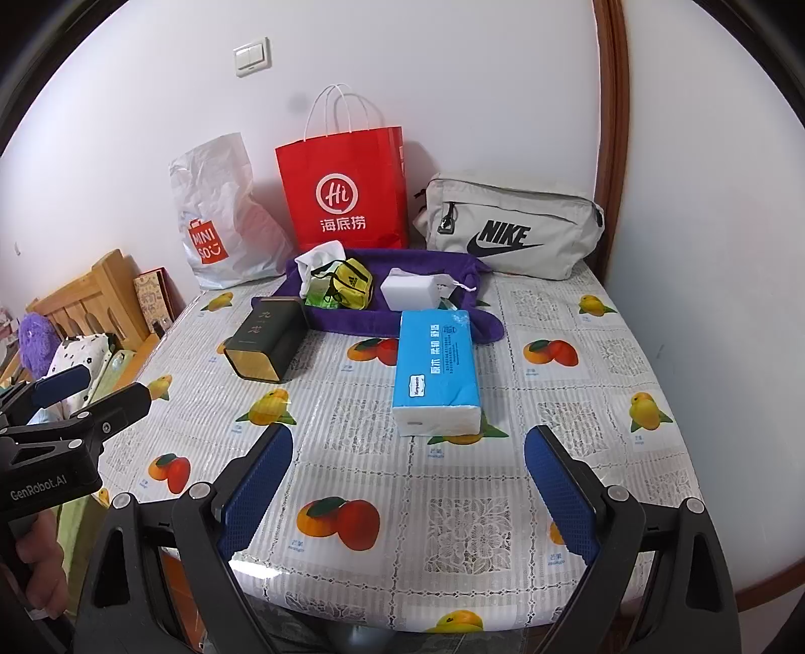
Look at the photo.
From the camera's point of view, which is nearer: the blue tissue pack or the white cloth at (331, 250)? blue tissue pack
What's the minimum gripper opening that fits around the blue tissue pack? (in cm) 8.3
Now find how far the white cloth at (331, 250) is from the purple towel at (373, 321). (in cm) 20.7
